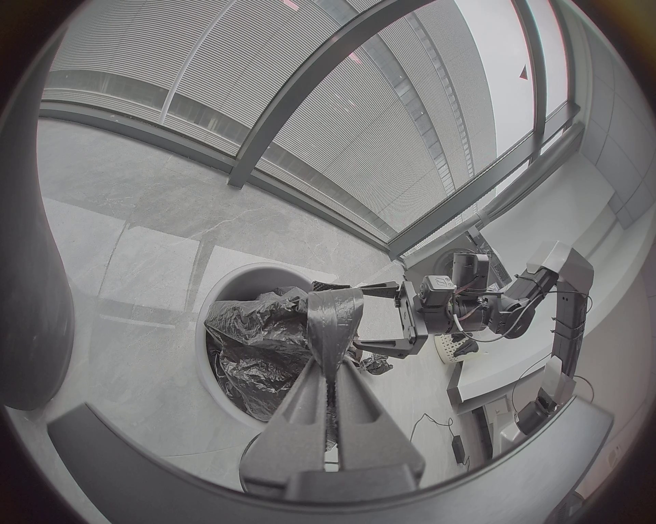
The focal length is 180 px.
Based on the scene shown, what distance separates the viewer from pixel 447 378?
45.26 inches

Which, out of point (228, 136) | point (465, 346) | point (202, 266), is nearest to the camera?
point (202, 266)

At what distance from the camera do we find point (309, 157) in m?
0.778

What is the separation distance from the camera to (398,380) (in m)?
0.682

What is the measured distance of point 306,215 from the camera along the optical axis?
954 millimetres

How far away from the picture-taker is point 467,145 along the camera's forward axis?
846 millimetres

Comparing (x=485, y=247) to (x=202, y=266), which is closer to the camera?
(x=202, y=266)

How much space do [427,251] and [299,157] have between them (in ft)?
4.747

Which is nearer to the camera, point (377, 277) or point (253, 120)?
point (253, 120)

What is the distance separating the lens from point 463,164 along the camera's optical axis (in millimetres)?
983

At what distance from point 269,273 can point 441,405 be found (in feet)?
4.571

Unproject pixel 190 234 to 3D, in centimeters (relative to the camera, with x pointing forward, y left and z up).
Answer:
(42.1, 39.9, 8.1)

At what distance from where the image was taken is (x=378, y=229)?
1.417 meters

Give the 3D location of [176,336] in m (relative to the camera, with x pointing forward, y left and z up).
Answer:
(0.276, 0.316, -0.153)

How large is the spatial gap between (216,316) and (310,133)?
2.696 feet

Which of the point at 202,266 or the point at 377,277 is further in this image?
the point at 377,277

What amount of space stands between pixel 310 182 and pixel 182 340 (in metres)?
0.882

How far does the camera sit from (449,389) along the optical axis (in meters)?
1.028

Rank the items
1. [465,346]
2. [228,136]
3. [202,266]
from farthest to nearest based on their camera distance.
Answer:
1. [465,346]
2. [228,136]
3. [202,266]

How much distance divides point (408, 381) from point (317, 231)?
2.967 ft

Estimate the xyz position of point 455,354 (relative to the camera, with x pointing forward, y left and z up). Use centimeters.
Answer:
(119.8, -105.3, -77.5)

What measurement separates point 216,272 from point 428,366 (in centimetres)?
129.2

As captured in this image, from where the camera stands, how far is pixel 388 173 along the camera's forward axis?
96.2 cm
